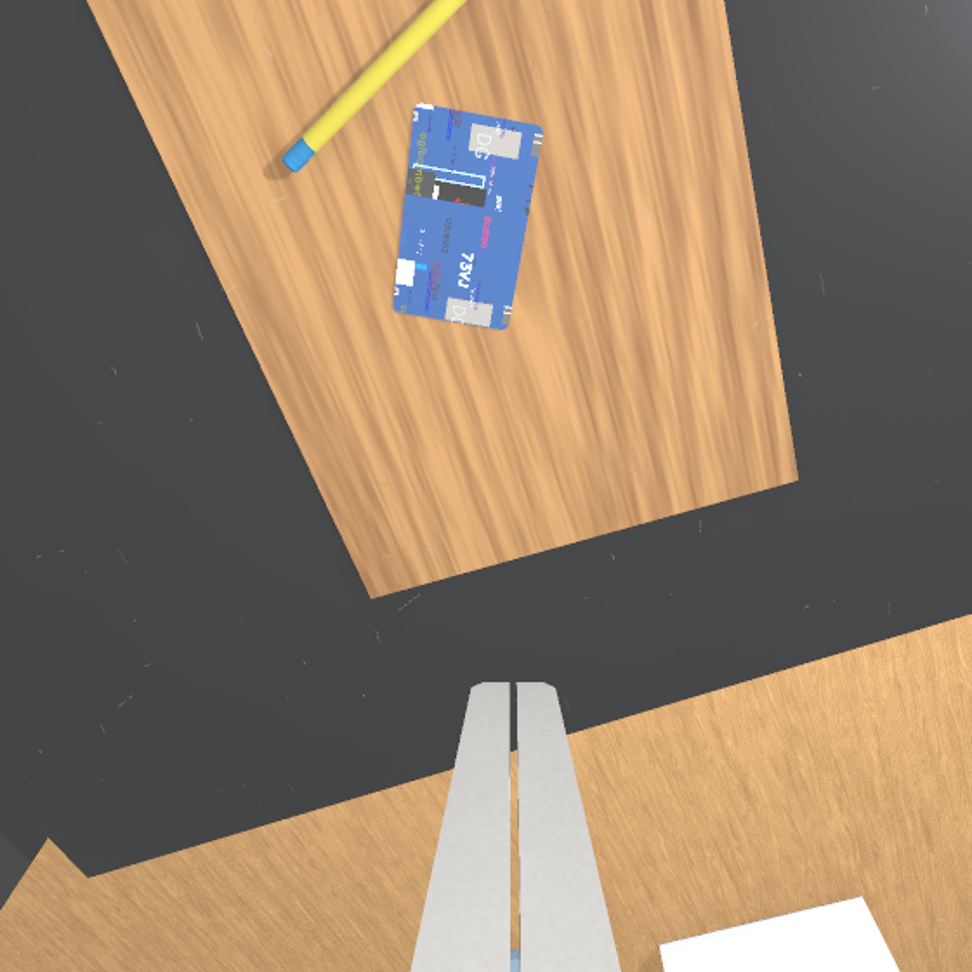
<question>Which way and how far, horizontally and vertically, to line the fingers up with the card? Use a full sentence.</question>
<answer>Depth aside, aligning with the card needs a move of 2.1 cm left and 5.0 cm up.</answer>
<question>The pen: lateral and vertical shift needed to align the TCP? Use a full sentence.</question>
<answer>To face the pen head-on, the hand should translate 5.7 cm left and 10.0 cm up.</answer>
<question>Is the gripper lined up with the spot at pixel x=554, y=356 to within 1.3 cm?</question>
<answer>no</answer>
